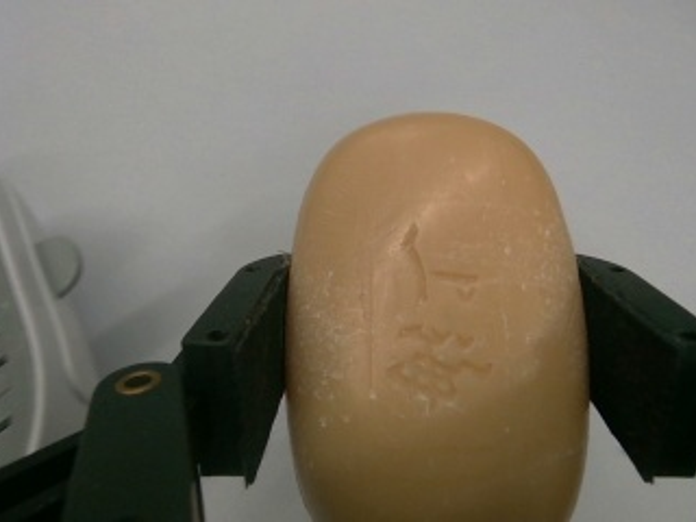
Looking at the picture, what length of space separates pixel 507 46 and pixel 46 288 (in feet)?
0.734

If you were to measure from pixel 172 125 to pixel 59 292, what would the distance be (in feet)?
0.364

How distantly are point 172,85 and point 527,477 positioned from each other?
228 millimetres

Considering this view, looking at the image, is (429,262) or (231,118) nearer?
(429,262)

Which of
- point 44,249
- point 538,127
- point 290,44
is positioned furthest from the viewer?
point 290,44

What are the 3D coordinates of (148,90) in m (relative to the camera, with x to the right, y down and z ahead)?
(-0.094, -0.081, 0.231)

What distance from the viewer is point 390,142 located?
87 mm

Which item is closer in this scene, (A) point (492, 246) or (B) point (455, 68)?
(A) point (492, 246)

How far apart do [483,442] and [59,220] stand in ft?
0.634

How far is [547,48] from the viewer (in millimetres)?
232

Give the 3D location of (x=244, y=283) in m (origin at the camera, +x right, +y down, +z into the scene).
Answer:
(-0.018, 0.004, 0.086)

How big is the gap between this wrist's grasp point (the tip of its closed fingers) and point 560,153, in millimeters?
129

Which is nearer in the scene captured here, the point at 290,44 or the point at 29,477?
the point at 29,477

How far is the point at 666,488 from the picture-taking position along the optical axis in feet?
0.470

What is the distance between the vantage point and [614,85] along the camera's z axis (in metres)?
0.218

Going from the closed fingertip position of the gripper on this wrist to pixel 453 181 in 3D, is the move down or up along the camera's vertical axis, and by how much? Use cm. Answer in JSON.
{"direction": "up", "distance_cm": 2.1}

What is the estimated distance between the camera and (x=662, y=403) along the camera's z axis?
0.066m

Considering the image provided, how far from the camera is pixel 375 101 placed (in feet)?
0.722

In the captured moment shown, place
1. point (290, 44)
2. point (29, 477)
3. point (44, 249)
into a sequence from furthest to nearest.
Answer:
point (290, 44), point (44, 249), point (29, 477)

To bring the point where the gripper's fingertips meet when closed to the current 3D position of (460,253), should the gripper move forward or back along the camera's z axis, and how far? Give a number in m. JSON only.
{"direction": "back", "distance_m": 0.036}

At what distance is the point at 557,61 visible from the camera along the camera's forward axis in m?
0.227

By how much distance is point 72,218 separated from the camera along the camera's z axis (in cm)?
19.9

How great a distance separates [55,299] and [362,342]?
0.101 metres

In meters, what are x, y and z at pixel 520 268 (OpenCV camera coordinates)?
(0.029, 0.001, 0.076)

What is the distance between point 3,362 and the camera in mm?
130

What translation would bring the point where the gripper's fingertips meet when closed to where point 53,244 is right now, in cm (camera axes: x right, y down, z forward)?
(-10.1, -1.2, 2.7)

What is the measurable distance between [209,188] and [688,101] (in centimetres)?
22.4
